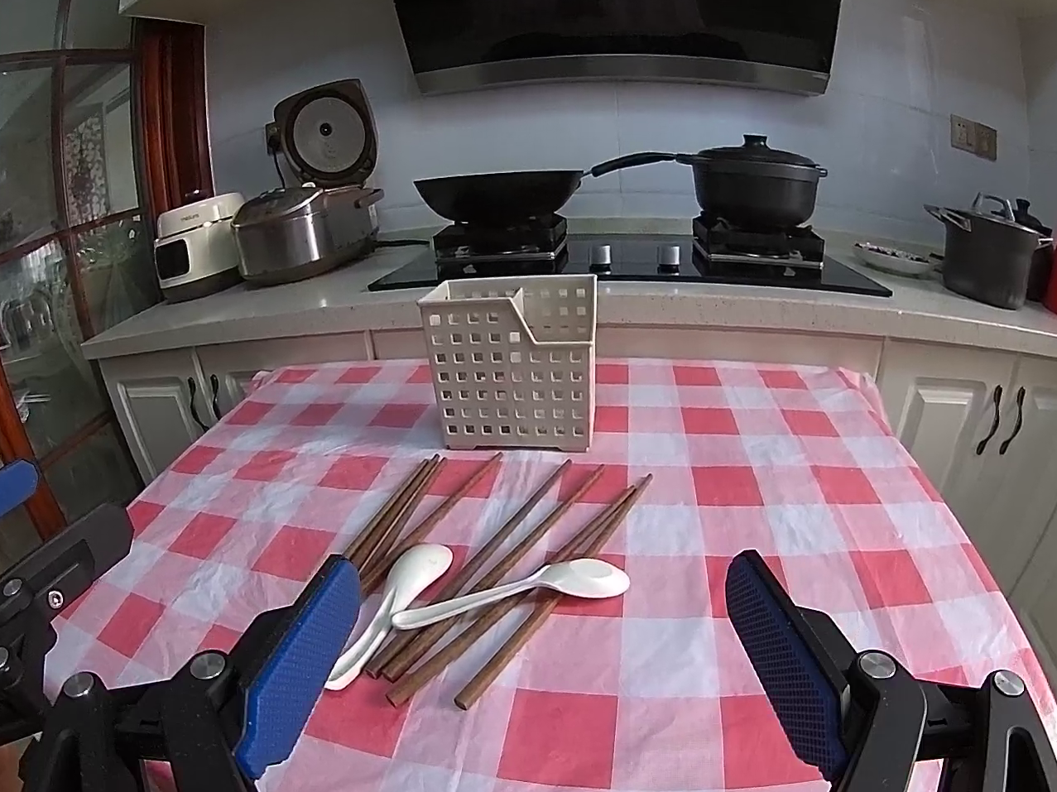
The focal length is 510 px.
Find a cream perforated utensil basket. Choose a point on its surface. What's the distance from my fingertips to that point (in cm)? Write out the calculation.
Where the fingertips would meet: pixel (547, 568), depth ≈ 12.9 cm
Cream perforated utensil basket: pixel (510, 344), depth ≈ 42.8 cm
Forward = object depth - fingertip depth = 42.8 - 12.9 = 29.9 cm
Right of the fingertips ≈ -2.9 cm
Down from the fingertips ≈ -10.6 cm
Distance = √(forward² + right² + down²) = √(29.9² + (-2.9)² + (-10.6)²) = 31.9 cm
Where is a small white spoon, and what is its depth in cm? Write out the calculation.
Pixel: (579, 576)
Edges: (426, 605), (625, 573)
Size in pixels = √((625 - 426)² + (605 - 573)²) = 202 px
Physical size ≈ 12.8 cm
Depth = focal length × physical size / size in pixels = 510 × 12.8 / 202 = 32.3 cm
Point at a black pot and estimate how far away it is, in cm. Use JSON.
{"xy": [749, 184], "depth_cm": 71.0}
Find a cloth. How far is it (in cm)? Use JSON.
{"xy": [625, 778], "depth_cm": 20.6}
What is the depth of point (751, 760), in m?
0.204
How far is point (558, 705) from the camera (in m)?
0.248
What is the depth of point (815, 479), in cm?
40.7
